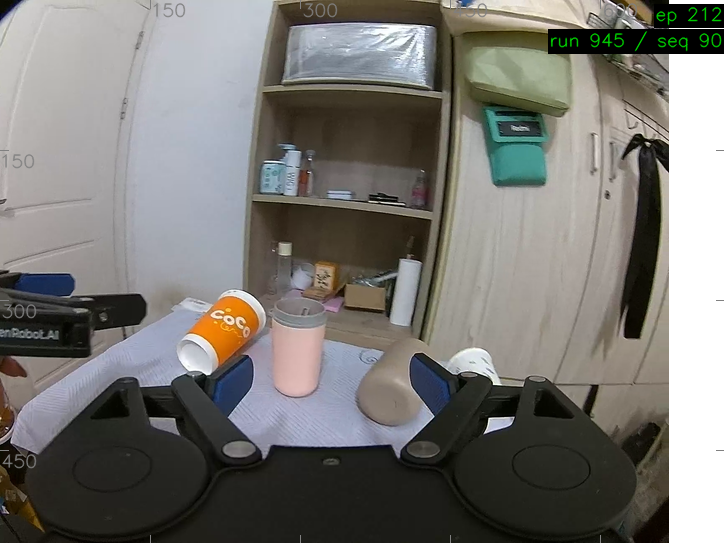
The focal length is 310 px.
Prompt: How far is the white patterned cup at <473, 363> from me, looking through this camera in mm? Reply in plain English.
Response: The camera is 368 millimeters from the white patterned cup at <473, 363>.

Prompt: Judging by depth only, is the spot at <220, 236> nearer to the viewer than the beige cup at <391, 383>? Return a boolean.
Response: false

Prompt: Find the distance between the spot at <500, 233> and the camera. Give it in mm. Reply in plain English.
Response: About 584 millimeters from the camera.

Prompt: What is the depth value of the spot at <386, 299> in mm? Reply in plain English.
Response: Looks like 881 millimeters.

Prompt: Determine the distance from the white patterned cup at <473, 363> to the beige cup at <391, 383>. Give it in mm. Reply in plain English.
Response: They're about 138 millimeters apart.

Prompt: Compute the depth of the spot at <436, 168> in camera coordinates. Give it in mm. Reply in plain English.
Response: 667 millimeters or so.

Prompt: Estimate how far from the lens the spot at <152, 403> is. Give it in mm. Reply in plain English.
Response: That's 78 millimeters.

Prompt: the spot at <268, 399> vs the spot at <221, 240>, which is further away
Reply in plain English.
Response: It would be the spot at <221, 240>.

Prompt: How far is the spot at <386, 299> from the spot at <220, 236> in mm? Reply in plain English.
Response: It comes to 718 millimeters.

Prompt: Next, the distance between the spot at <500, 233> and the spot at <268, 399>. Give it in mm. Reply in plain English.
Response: About 556 millimeters.

